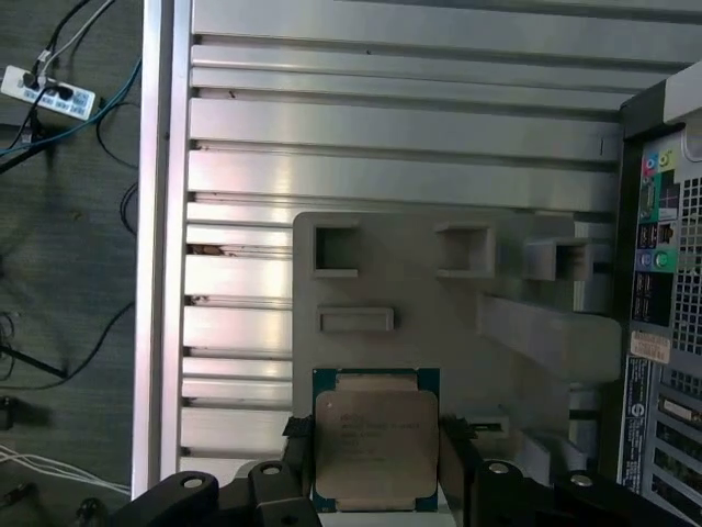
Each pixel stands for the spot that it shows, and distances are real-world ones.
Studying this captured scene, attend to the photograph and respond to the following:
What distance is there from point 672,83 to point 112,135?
3.990 feet

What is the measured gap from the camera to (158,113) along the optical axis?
0.33 m

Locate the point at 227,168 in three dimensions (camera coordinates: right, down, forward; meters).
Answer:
(-0.094, -0.076, 0.330)

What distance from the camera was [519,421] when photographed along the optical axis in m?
0.34

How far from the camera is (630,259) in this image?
323 millimetres

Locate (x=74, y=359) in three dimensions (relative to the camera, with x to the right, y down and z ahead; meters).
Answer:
(-0.746, 0.244, 1.157)

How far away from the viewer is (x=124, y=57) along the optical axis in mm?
1125

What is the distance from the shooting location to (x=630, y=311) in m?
0.33

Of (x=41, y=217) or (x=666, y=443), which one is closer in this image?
(x=666, y=443)

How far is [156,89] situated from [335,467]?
30.5 centimetres

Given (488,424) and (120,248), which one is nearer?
(488,424)

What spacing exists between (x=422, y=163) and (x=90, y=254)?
43.49 inches

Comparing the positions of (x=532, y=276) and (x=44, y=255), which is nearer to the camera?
(x=532, y=276)

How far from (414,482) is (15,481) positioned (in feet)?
4.88

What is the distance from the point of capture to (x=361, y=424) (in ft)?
0.47

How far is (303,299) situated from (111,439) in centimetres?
113.5

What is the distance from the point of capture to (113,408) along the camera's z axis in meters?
1.17

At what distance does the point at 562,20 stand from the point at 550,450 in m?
0.33

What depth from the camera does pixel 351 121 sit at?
33.1 cm

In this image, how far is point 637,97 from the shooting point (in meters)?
0.31

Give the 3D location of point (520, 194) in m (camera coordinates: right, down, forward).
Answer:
(0.132, -0.058, 0.337)
